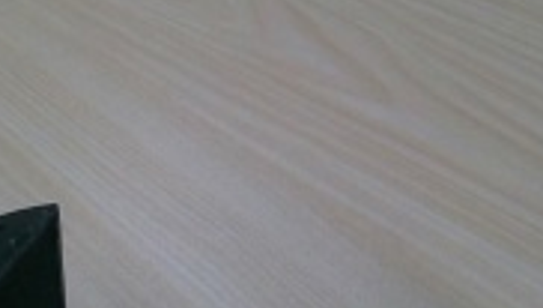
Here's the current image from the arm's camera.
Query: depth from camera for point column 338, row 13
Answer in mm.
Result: about 265 millimeters
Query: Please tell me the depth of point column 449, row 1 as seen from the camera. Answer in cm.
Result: about 27.5 centimeters
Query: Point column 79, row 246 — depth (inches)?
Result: about 7.2 inches
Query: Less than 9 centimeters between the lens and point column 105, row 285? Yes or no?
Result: no
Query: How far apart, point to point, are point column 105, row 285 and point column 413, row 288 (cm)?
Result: about 8.4 centimeters
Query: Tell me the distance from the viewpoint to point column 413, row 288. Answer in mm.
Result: about 178 millimeters
